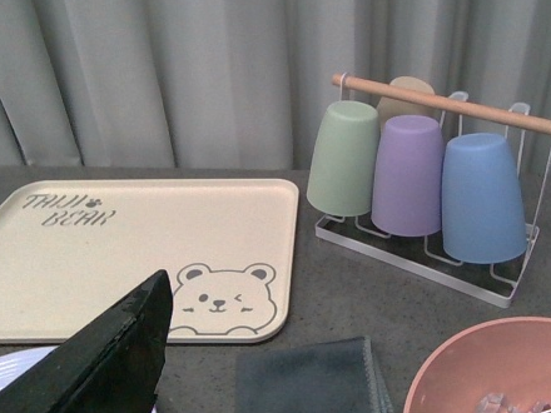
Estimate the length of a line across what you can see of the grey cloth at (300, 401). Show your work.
Real size: about 12.4 cm
Opposite edges: (234, 401), (390, 401)
Size in the image = 390 - 234 = 156 px
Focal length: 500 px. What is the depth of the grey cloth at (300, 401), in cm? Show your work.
Distance = focal length * real size / size in the image = 500 * 12.4 / 156 = 39.7 cm
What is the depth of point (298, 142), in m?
0.736
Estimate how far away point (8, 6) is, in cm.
60.9
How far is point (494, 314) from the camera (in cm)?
48.1
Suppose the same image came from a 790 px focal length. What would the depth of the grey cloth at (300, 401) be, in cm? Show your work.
Distance = focal length * real size / size in the image = 790 * 12.4 / 156 = 62.8 cm
